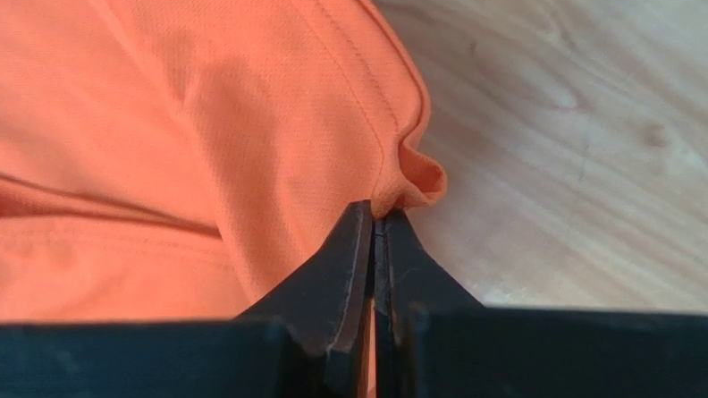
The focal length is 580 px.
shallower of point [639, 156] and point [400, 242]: point [400, 242]
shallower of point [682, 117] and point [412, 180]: point [412, 180]
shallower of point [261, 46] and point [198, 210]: point [261, 46]
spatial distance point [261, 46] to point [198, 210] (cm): 8.5
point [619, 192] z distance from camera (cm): 21.7
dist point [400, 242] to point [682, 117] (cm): 14.5
